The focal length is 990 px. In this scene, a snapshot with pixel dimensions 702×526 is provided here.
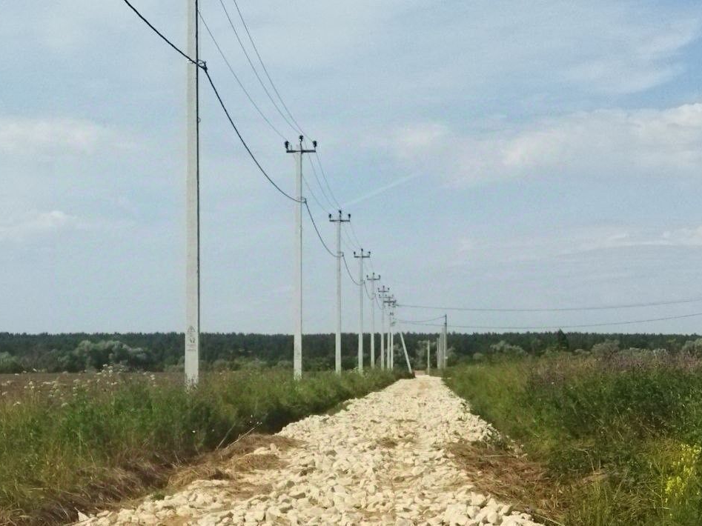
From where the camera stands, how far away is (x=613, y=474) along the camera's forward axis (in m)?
10.6

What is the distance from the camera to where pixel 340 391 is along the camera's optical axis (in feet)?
118

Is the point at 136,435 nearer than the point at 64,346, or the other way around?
the point at 136,435

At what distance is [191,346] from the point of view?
19076 mm

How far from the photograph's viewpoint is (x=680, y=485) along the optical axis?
30.2 ft

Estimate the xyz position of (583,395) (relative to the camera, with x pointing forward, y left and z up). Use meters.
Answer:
(13.82, -3.19, -1.82)

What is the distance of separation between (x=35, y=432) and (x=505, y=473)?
6.08 meters

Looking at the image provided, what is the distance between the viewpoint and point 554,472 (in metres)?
12.2

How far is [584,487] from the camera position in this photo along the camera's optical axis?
1052 centimetres

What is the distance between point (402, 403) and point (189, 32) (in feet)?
56.1

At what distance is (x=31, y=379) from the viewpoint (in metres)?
17.7

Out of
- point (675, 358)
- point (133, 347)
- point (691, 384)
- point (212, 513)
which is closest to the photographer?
point (212, 513)

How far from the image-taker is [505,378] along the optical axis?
2660cm

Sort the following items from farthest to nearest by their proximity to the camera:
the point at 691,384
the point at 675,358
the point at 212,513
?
1. the point at 675,358
2. the point at 691,384
3. the point at 212,513

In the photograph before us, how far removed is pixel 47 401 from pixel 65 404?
617 millimetres

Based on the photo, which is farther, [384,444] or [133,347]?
[133,347]

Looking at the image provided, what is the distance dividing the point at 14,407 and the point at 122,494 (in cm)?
272

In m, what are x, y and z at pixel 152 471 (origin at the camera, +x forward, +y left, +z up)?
(12.94, 2.61, -2.74)

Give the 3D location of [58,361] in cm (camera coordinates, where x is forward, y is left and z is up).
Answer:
(3995, 1188, -400)

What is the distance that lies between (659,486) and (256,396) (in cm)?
1269

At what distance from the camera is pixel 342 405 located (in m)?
31.8

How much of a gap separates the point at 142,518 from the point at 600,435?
5.78m

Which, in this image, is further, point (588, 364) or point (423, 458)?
point (588, 364)
